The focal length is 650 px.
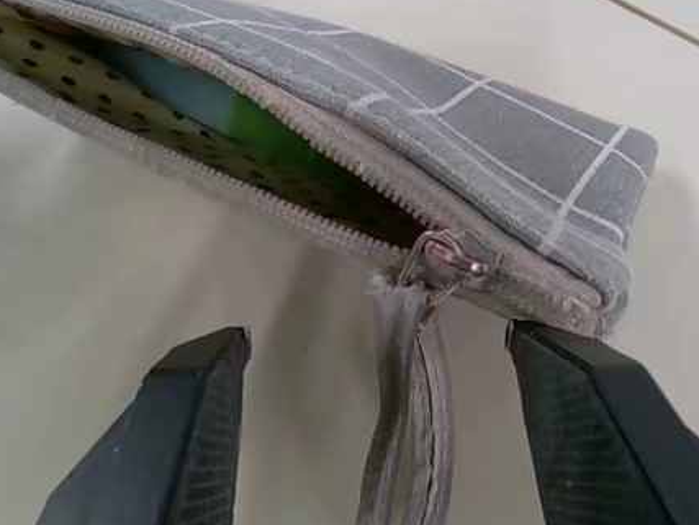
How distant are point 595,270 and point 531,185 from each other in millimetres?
48

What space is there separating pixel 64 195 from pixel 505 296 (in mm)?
162

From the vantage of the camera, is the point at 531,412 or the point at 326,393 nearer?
the point at 531,412

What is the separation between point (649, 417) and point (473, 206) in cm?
4.2

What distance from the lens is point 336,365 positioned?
15.2cm

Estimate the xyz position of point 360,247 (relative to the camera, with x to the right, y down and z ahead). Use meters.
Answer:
(0.002, -0.002, 0.100)

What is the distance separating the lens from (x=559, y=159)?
164 millimetres

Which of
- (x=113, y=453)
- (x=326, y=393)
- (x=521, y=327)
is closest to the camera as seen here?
(x=113, y=453)

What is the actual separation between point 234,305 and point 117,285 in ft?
0.122

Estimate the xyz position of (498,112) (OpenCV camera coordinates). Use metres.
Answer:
(0.040, -0.041, 0.176)

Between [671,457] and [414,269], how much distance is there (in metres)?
0.044

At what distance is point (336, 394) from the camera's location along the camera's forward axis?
14.2 centimetres

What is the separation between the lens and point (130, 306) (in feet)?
0.586

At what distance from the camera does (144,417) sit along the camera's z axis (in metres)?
0.070

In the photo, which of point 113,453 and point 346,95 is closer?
point 113,453

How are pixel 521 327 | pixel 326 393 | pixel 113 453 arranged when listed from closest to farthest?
pixel 113 453 < pixel 521 327 < pixel 326 393

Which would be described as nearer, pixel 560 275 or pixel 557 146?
pixel 560 275

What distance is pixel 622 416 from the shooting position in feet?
0.222

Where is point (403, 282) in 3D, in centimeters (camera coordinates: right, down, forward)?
(0.8, 0.3, 9.6)

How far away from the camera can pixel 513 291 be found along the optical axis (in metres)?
0.098

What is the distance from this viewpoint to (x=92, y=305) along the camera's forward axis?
18.0 centimetres

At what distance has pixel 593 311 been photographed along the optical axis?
0.318ft

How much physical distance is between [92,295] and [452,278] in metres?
0.124
